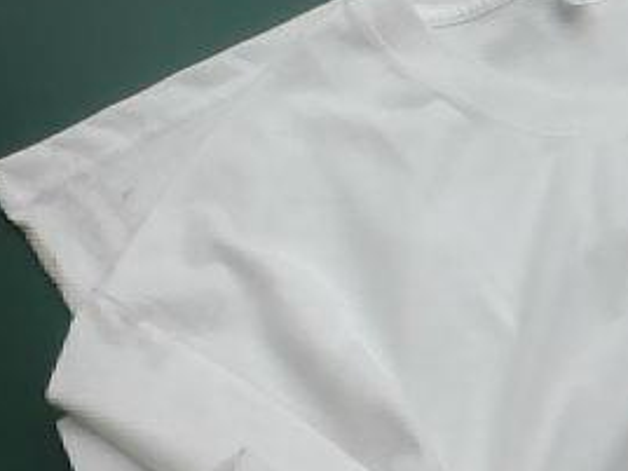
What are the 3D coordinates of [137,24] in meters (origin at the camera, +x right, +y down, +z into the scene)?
(-0.077, -0.092, 0.521)

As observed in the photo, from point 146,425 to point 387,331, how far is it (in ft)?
0.316

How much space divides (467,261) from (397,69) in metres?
0.097

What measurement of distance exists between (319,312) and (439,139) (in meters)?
0.094

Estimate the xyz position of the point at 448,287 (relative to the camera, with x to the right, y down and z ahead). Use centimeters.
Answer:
(5.3, 2.0, 44.9)

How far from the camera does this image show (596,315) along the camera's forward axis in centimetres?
44.1

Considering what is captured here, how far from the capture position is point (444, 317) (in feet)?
1.453

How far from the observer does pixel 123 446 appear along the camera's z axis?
424 mm

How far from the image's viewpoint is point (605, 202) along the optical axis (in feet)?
1.521

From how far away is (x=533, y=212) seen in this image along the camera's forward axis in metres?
0.464

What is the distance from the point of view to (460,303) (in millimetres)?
445

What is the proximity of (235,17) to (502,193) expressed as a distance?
146 millimetres

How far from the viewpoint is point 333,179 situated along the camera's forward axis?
47.6cm

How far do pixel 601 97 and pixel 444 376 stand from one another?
145 mm

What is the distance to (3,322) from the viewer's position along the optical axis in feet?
1.499

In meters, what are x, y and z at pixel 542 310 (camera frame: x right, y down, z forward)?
(0.088, 0.029, 0.443)

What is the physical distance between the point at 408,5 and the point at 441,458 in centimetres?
20.8

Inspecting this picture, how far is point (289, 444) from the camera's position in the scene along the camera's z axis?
0.419 m
